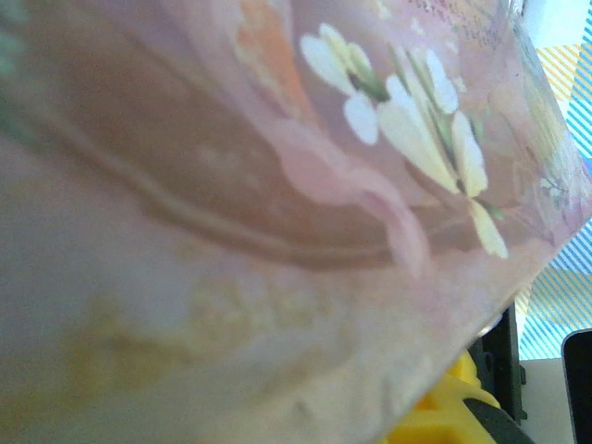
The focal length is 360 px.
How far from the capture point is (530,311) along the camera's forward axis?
0.60 m

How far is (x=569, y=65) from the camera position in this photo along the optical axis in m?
0.57

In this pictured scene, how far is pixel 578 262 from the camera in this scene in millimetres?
556

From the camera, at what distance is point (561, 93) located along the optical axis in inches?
22.60

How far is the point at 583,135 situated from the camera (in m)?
0.56

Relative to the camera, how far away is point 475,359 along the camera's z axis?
0.14 meters

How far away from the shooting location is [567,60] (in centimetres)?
57.1

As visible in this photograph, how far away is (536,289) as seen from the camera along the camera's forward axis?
1.934 ft

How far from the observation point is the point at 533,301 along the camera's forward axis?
59.3cm
